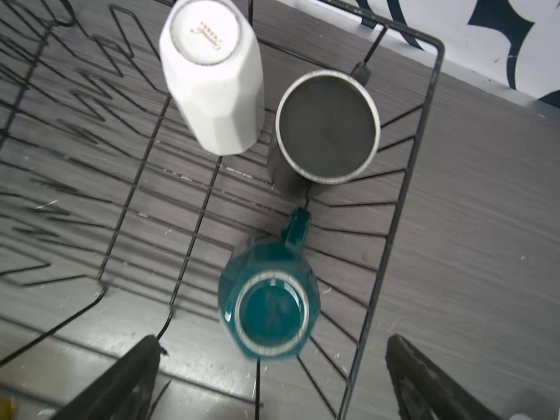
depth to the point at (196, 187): 11.0 inches.
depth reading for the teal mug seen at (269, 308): 5.8 inches.
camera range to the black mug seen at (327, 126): 7.0 inches.
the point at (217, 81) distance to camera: 6.2 inches.
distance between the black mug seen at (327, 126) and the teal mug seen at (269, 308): 5.0 inches.
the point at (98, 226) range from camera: 10.4 inches.
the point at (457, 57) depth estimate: 13.6 inches.
